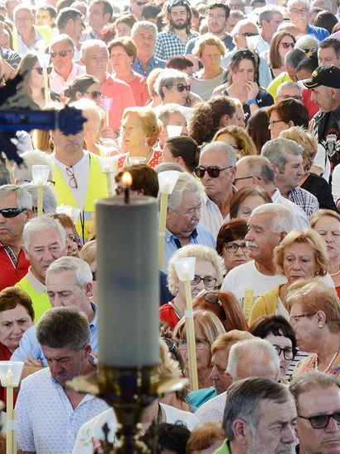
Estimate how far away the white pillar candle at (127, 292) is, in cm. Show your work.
Opposite edges: (131, 196), (130, 367)
Actual size ≈ 27.2 cm
Size in the image = √((131 - 130)² + (367 - 196)²) = 171 px
Focal length ≈ 2480 px
Distance from the camera = focal length × actual size / size in the image = 2480 × 27.2 / 171 = 394.5 cm
